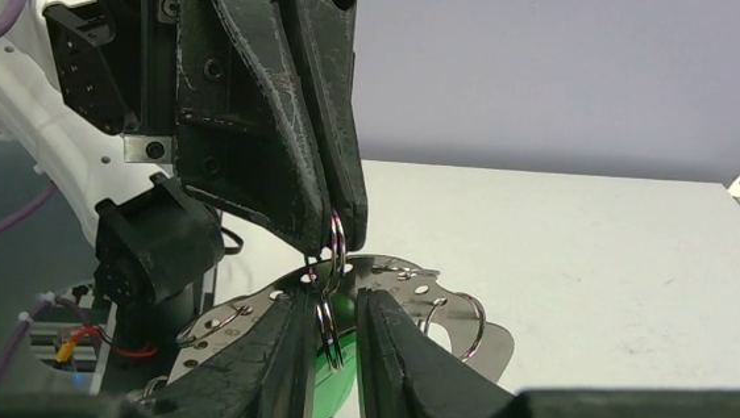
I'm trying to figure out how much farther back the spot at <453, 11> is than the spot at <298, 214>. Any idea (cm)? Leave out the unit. 50.5
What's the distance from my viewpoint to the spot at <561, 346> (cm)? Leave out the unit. 56.7
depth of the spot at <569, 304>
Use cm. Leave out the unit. 61.3
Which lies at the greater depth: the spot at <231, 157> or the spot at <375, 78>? spot at <375, 78>
